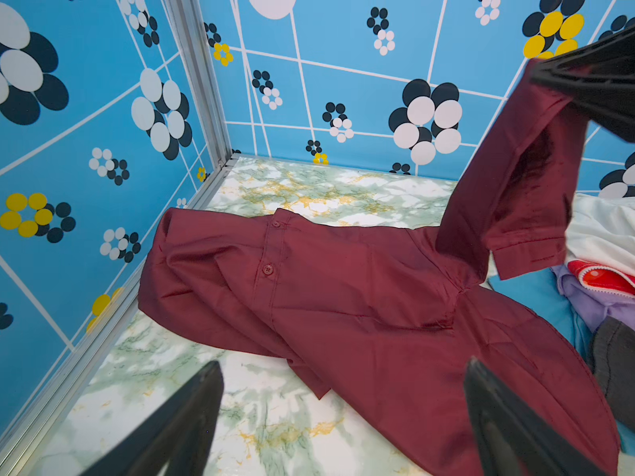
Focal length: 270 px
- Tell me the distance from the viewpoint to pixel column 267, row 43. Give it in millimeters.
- 497mm
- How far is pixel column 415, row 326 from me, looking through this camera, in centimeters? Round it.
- 33cm
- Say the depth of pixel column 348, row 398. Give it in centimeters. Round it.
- 29cm
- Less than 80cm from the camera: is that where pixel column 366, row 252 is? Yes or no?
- yes
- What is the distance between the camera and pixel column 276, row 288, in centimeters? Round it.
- 33cm
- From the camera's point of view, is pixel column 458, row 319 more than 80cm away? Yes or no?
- no
